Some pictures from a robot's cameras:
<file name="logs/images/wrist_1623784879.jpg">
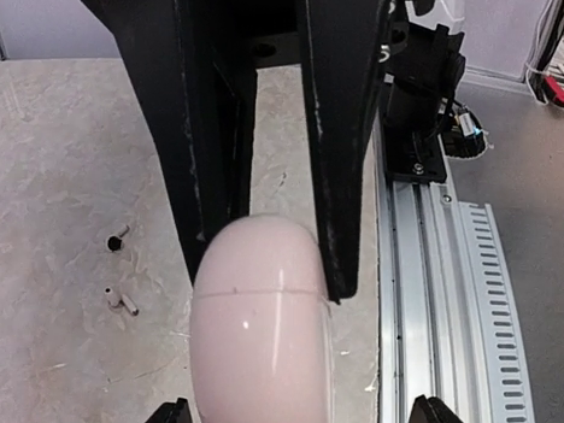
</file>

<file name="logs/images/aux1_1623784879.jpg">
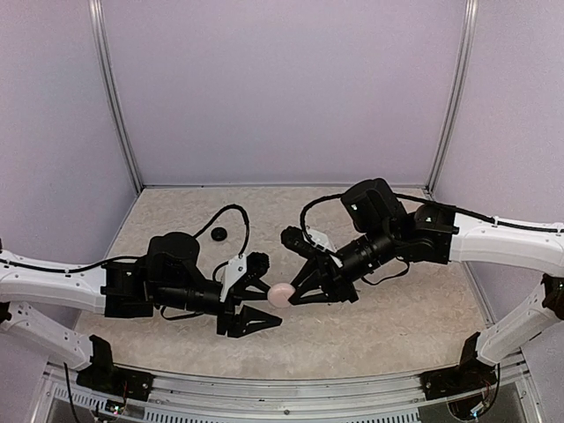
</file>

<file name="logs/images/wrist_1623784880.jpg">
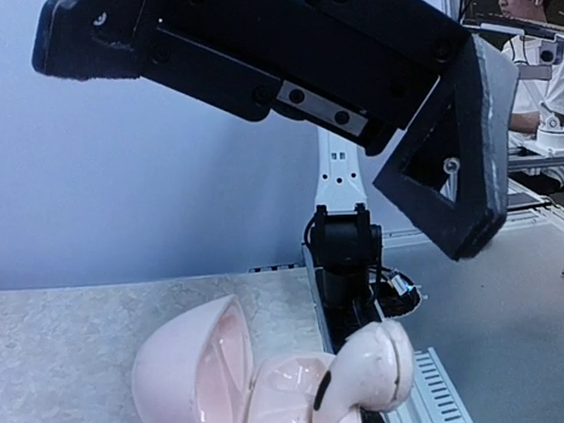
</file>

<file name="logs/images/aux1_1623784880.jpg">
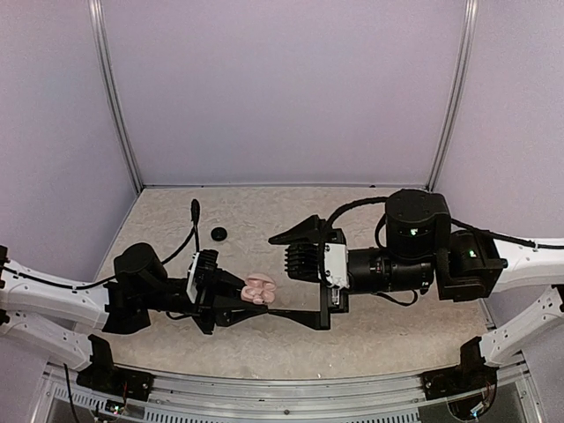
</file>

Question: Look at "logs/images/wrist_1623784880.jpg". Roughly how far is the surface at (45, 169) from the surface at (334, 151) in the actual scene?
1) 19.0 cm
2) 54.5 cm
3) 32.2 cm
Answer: 2

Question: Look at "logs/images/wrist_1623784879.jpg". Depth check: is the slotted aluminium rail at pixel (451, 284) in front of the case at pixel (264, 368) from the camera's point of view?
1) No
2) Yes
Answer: 1

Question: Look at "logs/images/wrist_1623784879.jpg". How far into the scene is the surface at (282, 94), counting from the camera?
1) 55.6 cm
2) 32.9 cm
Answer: 1

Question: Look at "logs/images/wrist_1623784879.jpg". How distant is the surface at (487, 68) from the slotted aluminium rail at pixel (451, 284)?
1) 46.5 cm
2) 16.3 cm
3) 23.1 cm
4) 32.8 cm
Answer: 1

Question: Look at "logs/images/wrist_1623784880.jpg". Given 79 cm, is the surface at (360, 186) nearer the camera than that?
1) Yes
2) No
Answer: 1

